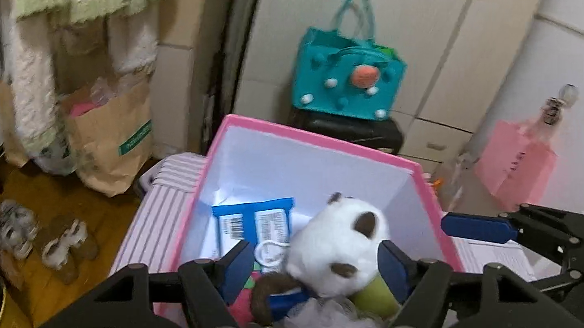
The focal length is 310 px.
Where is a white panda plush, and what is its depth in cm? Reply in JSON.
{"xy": [333, 254], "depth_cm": 21.3}
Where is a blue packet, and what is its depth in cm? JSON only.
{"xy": [258, 222], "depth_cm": 29.1}
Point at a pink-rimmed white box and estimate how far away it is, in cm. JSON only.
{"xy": [256, 160], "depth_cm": 30.6}
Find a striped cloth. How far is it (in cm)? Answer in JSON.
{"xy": [149, 239], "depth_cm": 26.7}
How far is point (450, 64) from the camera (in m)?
1.013
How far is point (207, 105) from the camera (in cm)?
122.3
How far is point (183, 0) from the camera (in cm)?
84.0
